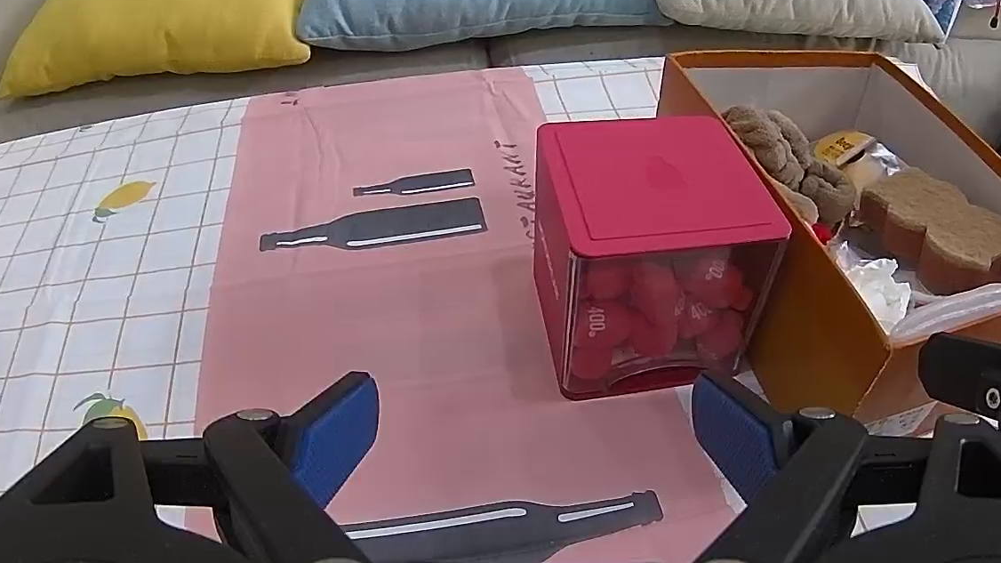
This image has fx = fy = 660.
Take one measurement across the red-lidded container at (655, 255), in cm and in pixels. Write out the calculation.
Actual span ≈ 16.1 cm
Opposite edges: (655, 118), (670, 385)
Span in pixels = √((670 − 655)² + (385 − 118)²) = 267 px
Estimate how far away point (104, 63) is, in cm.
63.8
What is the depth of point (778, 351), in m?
0.36
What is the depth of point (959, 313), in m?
0.28
